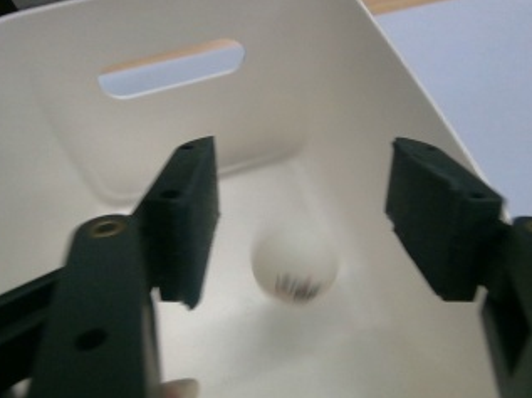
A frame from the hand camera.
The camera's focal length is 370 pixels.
Does the slot handle lie within pixel columns 0 to width / 2?
(A) no (B) yes
Answer: B
Suppose the white ball gets carried past the slot handle to its far side. Would it go left or right across the image?
(A) left (B) right
Answer: A
With y growing downward, would a filter keeping objects whose y is smaller than the y of the slot handle keep the white ball?
(A) yes (B) no
Answer: B
Suppose the photo is turned upside down. Does the slot handle end up nearer the top than the white ball?
(A) no (B) yes
Answer: A
